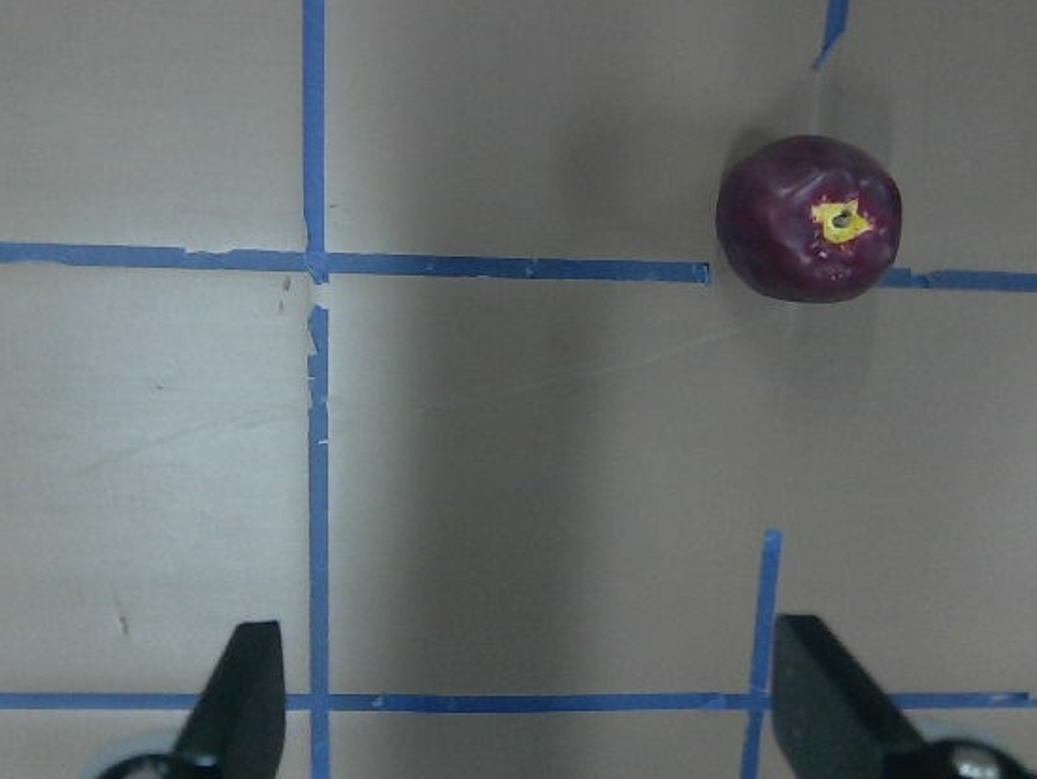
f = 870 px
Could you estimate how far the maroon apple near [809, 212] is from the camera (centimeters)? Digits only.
35.5
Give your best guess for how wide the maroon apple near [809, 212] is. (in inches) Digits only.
2.9
